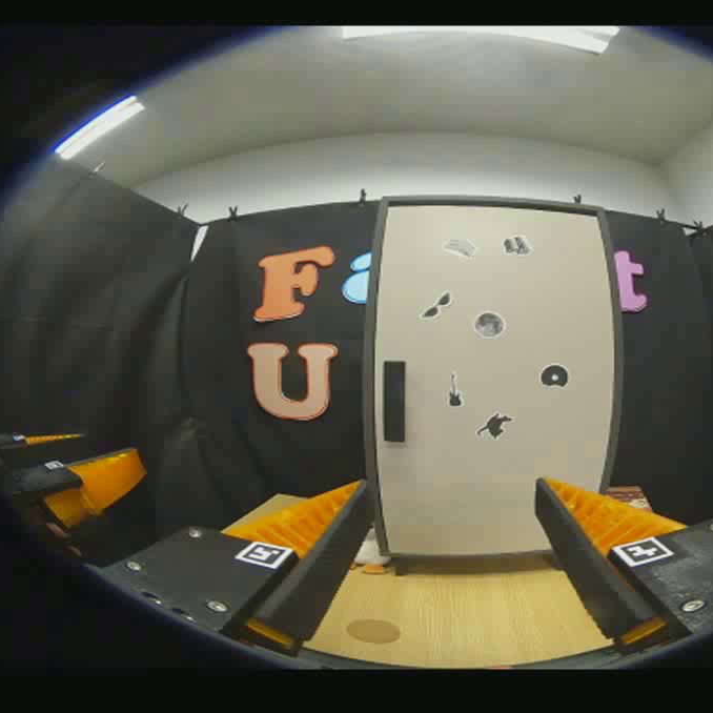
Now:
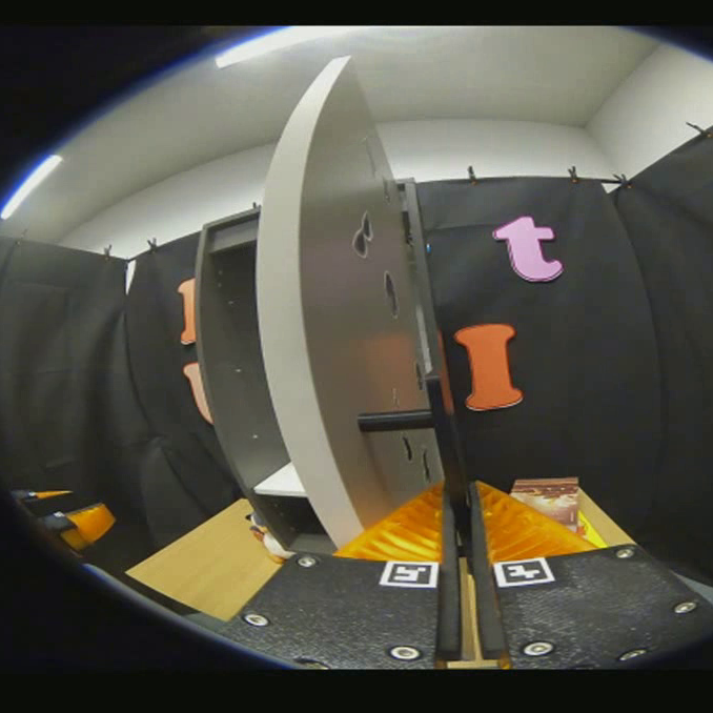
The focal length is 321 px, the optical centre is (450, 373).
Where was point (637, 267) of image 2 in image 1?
[702, 310]
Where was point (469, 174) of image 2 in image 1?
[576, 202]
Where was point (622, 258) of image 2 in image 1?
[691, 300]
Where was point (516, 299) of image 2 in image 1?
hidden
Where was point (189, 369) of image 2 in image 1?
[256, 349]
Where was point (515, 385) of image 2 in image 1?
hidden
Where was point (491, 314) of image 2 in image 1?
hidden
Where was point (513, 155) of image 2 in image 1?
[609, 190]
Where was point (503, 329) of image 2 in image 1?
hidden
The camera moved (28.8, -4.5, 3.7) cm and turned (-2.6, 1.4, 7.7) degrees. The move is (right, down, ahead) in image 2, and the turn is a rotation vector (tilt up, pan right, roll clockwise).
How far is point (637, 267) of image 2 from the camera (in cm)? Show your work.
In image 1: (702, 310)
Lens distortion: too large to triangulate
Depth ≈ 89.4 cm
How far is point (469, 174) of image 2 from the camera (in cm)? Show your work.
In image 1: (576, 202)
Lens distortion: too large to triangulate
Depth ≈ 92.4 cm
